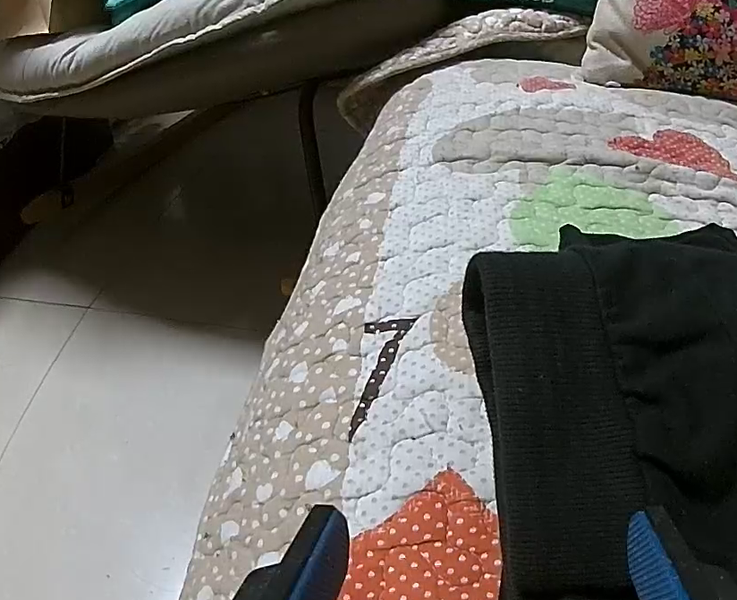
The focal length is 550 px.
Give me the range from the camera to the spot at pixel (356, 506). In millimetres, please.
189 mm
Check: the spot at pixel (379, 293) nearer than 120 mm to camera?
nope
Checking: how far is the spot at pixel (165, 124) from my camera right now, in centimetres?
121.3 cm
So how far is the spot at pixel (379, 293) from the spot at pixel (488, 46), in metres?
0.321 m
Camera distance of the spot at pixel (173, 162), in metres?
1.115 m
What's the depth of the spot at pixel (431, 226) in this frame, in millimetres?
291 mm
